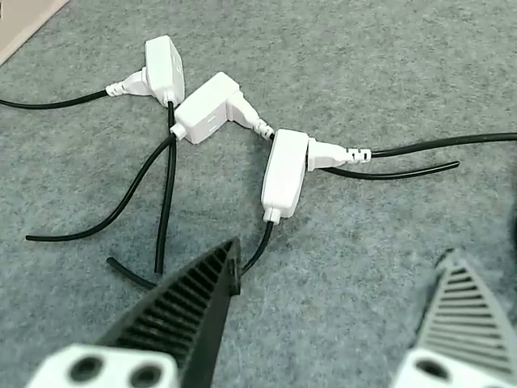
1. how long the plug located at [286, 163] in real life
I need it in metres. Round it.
0.06
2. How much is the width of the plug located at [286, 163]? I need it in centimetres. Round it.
2
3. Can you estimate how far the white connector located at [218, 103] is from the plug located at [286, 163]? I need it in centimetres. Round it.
7
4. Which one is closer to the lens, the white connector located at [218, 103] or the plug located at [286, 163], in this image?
plug
